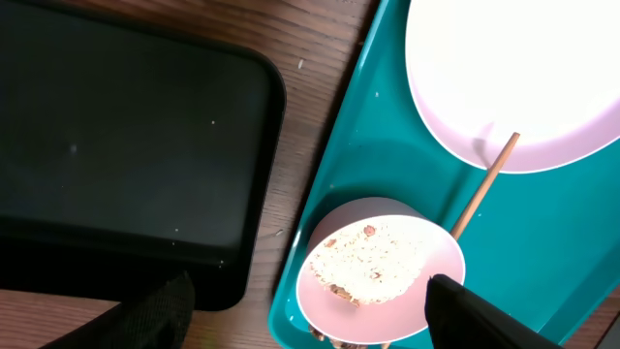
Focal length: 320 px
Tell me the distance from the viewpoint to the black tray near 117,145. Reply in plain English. The estimated depth of the black tray near 117,145 from the camera is 21 centimeters.
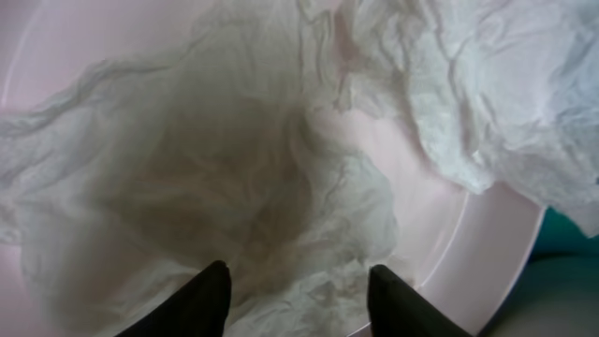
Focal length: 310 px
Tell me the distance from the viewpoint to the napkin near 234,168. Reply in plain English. The estimated depth of the napkin near 234,168 from the camera is 10 centimeters.
